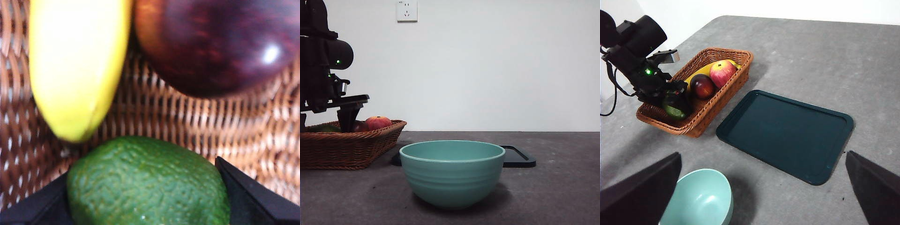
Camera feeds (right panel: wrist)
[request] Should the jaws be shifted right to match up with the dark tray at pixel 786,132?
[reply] yes
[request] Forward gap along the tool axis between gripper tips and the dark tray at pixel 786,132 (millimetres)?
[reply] approx. 314 mm
